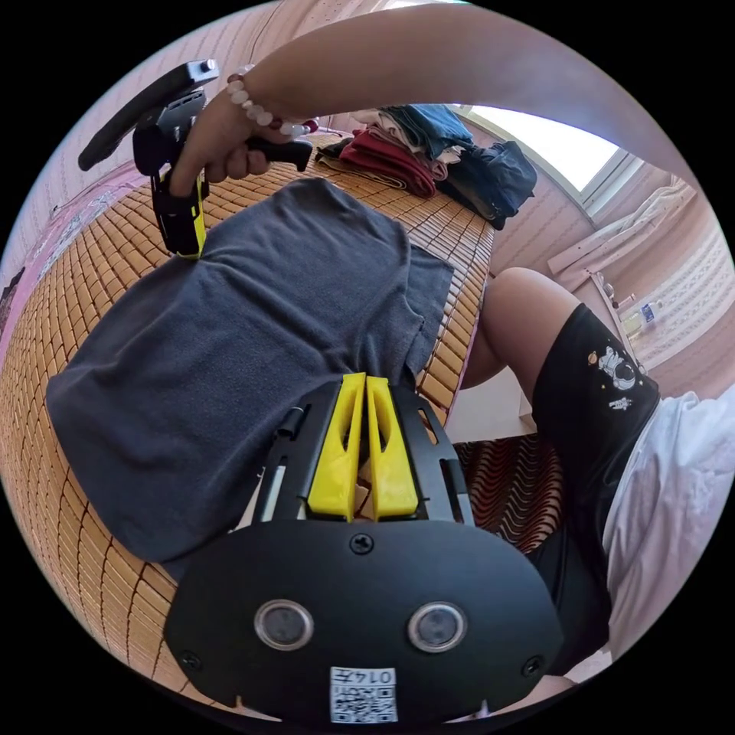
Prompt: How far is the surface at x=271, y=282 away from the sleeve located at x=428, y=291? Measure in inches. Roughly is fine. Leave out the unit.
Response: 9

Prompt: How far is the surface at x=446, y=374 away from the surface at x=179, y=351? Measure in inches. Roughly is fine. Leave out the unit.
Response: 12

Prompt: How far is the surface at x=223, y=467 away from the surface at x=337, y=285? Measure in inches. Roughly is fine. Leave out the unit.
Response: 10

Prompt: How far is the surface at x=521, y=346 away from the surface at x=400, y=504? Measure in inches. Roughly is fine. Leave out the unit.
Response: 17

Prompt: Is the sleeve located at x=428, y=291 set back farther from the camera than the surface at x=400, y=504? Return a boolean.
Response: true

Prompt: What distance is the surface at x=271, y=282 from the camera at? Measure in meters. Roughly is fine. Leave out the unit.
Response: 0.24

